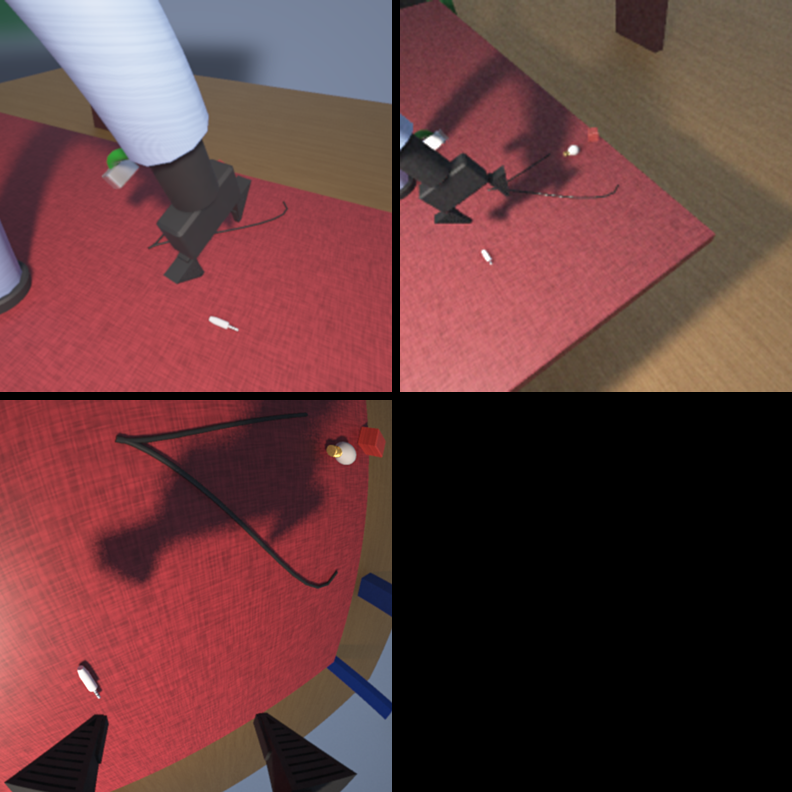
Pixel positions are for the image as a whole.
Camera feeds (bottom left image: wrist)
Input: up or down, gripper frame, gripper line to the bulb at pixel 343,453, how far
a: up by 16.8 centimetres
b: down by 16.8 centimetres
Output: a: up by 16.8 centimetres
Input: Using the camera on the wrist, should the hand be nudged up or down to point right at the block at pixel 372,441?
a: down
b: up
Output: b: up
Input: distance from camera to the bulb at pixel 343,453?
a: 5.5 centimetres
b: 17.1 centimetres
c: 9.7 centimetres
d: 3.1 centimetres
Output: b: 17.1 centimetres
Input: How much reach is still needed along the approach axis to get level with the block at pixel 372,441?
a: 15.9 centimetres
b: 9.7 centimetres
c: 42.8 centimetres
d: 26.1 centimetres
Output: a: 15.9 centimetres
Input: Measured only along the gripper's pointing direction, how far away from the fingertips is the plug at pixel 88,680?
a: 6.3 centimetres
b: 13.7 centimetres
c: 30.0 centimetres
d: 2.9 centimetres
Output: a: 6.3 centimetres
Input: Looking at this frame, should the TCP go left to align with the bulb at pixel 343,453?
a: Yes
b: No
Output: b: No
